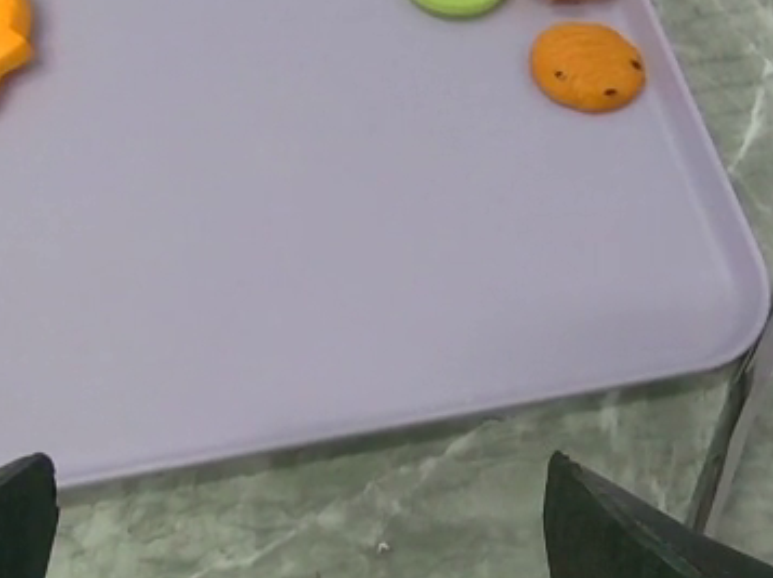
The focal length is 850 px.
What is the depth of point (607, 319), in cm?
29.0
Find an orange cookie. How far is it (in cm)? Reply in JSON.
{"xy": [583, 66], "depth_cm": 32.1}
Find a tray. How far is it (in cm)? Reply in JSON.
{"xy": [276, 208], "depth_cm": 30.2}
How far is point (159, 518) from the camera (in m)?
0.263
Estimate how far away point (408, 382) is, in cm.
27.9
